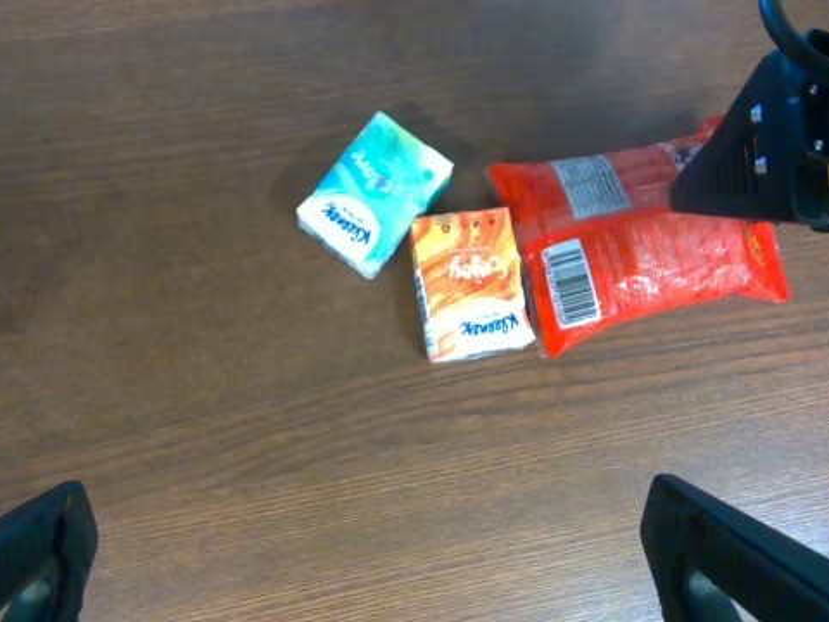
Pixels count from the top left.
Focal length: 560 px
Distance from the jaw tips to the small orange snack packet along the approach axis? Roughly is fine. 21 cm
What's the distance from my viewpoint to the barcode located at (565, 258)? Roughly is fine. 29 cm
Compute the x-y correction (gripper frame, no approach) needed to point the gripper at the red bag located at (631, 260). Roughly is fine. right 13 cm / down 3 cm
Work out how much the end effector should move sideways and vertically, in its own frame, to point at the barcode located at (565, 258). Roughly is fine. right 10 cm / down 3 cm
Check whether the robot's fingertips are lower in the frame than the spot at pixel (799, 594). no
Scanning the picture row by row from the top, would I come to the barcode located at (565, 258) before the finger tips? yes
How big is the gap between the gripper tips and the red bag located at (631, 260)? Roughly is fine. 25 cm
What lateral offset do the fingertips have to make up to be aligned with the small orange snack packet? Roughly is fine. right 5 cm
